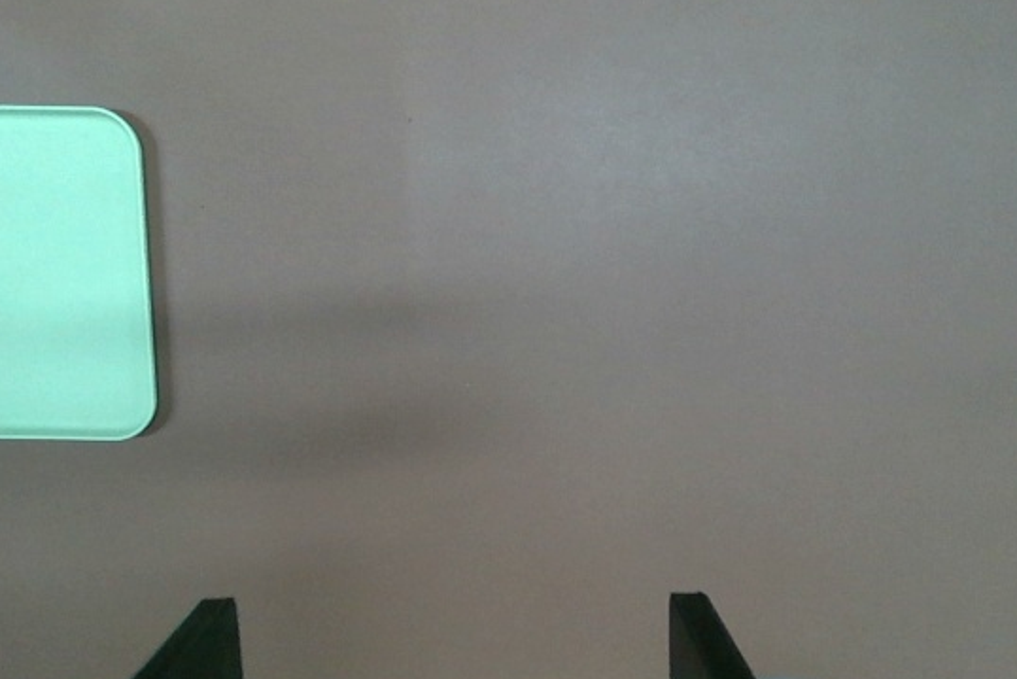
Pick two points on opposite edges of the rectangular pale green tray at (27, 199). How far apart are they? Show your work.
Actual size ≈ 26.7 cm
Edges: (25, 108), (25, 437)
Apparent size = 437 - 108 = 329 px
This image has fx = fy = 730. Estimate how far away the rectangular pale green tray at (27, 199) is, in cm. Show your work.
Distance from the camera = focal length · actual size / apparent size = 730 · 26.7 / 329 = 59.2 cm
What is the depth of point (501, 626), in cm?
63.9
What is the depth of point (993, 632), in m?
0.639
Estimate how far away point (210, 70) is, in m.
0.561
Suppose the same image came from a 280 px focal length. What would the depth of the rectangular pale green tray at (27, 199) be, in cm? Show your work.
Distance from the camera = focal length · actual size / apparent size = 280 · 26.7 / 329 = 22.7 cm
